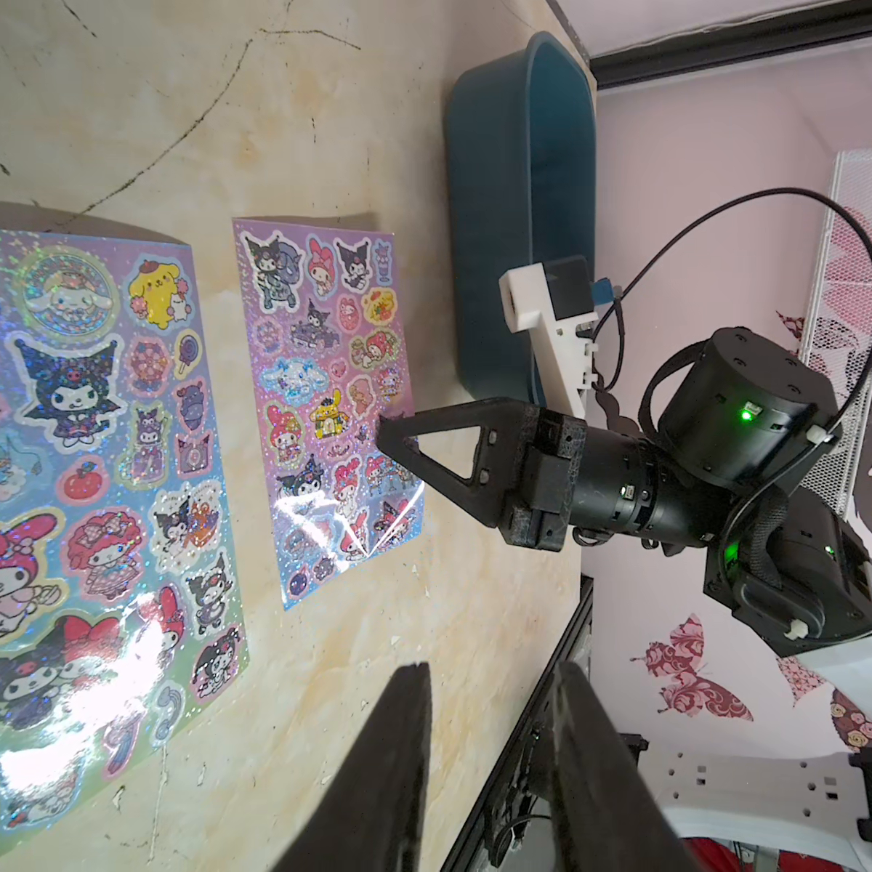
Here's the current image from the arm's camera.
The overall length of the top purple sticker sheet seen at [329, 365] works out to 171 mm.
Measured from the camera, the top purple sticker sheet seen at [329, 365] is 248 mm away.
